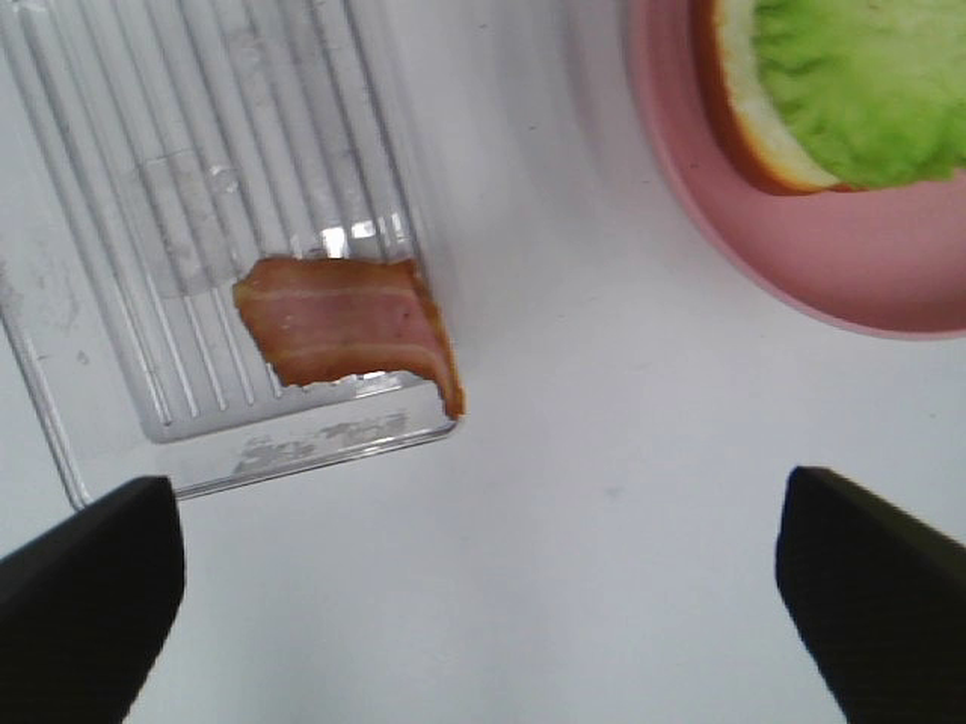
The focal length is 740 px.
the bacon strip side-to-side offset: left by 2.2 inches
the bacon strip depth from viewpoint: 11.1 inches
